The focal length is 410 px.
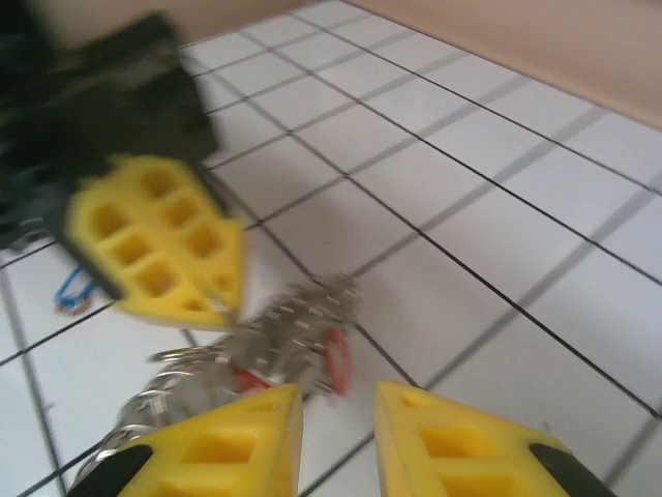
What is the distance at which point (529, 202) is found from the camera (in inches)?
14.53

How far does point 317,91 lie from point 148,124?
416 millimetres

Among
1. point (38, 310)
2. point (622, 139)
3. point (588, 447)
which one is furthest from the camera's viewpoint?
point (622, 139)

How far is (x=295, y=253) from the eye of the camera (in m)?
0.342

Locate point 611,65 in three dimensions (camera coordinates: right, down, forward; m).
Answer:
(0.325, -0.216, 0.468)

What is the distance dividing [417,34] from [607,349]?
1.710 feet

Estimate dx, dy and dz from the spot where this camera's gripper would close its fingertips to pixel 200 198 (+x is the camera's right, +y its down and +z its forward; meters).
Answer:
(-0.046, -0.053, 0.044)

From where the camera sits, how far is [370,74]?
53.9cm

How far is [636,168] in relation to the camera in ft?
1.288

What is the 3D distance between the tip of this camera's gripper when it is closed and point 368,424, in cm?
17.4

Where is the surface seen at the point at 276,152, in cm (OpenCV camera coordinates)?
(-5.7, -10.6, 43.4)

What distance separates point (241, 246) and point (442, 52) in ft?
1.783

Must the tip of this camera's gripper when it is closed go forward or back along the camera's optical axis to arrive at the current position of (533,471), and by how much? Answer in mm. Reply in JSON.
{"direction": "back", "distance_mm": 37}

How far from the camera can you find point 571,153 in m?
0.411

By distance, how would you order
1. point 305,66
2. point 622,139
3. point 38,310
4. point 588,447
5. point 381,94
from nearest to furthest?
point 588,447 → point 38,310 → point 622,139 → point 381,94 → point 305,66

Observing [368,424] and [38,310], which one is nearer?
[368,424]

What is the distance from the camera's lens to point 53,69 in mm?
137

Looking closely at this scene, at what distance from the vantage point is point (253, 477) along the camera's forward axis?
5.7cm

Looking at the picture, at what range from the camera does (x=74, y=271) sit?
0.334 metres

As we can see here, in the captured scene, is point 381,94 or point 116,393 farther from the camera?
point 381,94

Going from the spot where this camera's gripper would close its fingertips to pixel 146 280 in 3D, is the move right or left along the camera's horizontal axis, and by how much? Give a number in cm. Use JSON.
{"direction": "left", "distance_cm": 6.2}

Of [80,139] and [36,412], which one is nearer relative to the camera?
[80,139]

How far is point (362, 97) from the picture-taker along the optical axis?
1.636ft

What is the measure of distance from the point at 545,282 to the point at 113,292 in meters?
0.298

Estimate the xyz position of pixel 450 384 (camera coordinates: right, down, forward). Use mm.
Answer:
(78, 85, 264)

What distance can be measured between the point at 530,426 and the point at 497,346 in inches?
2.11
